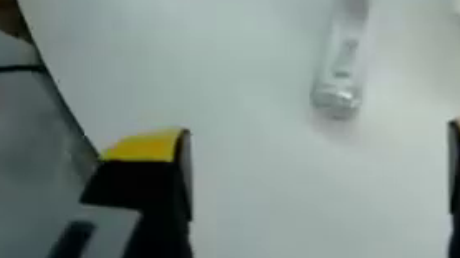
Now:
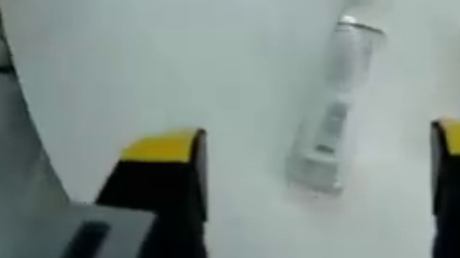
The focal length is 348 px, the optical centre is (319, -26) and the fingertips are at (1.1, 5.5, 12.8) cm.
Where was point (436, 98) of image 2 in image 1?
[428, 42]
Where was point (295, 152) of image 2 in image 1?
[316, 86]
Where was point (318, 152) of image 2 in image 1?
[336, 79]
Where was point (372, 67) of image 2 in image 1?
[372, 23]
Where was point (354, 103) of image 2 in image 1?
[362, 42]
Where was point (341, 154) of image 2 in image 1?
[355, 79]
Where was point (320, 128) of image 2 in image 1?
[335, 64]
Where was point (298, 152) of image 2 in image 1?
[319, 86]
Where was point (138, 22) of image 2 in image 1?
[166, 11]
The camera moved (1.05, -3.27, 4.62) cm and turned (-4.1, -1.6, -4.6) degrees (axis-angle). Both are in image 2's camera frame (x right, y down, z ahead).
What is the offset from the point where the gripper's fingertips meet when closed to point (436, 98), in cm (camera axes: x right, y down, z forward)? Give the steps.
Match in image 1: (428, 42)
Lens distortion: too large to triangulate
Depth ≈ 17.4 cm
Right of the camera ≈ 6.4 cm
Down from the camera ≈ 6.8 cm
Offset = (right, down, depth) − fingertips = (6.4, 6.8, 17.4) − (1.1, 5.5, 12.8) = (5.3, 1.3, 4.6) cm
Is that point where the fingertips would close? no
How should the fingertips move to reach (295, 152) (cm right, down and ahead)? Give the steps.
Match in image 1: (316, 86)
Lens distortion: too large to triangulate
Depth ≈ 14.1 cm
Right of the camera ≈ -1.1 cm
Down from the camera ≈ 8.0 cm
Offset = (right, down, depth) − fingertips = (-1.1, 8.0, 14.1) − (1.1, 5.5, 12.8) = (-2.2, 2.5, 1.3) cm
Is that point where the fingertips would close? no
